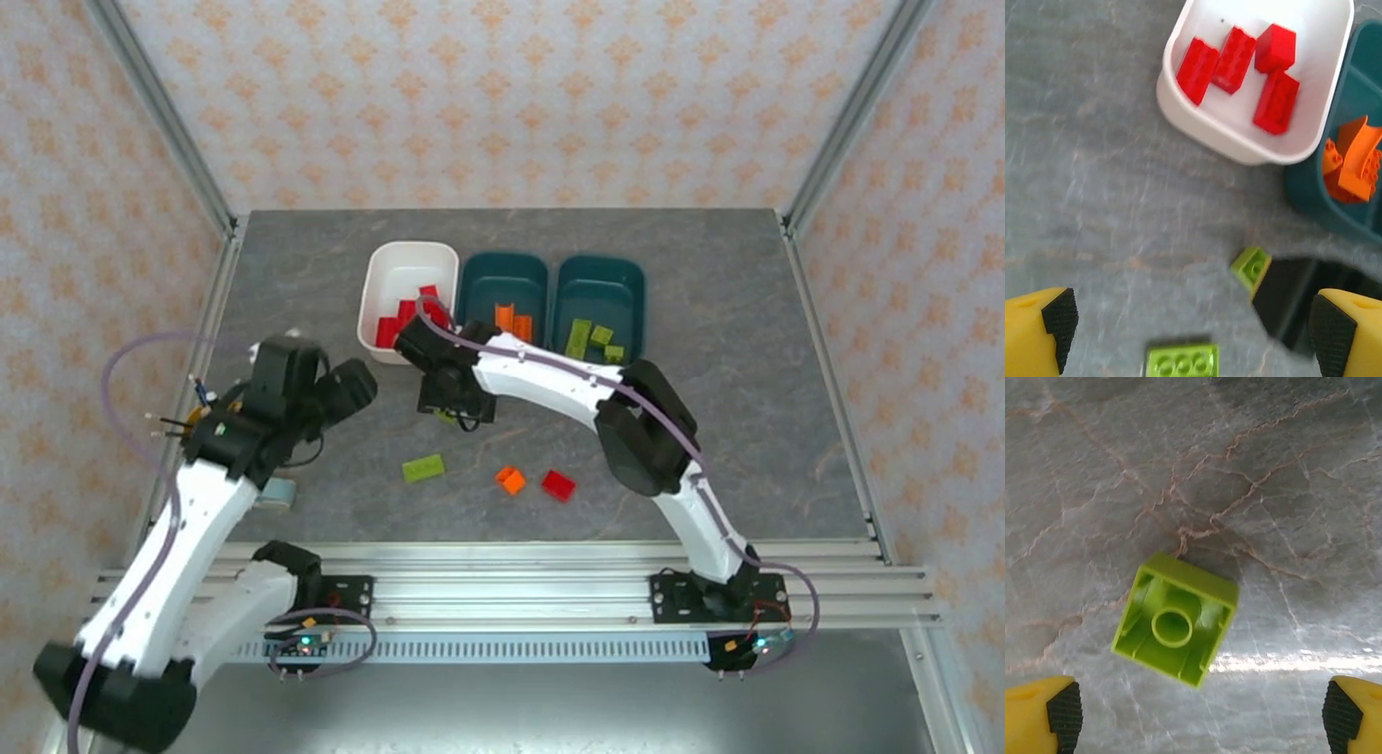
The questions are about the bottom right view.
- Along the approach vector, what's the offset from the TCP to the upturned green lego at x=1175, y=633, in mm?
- 25 mm
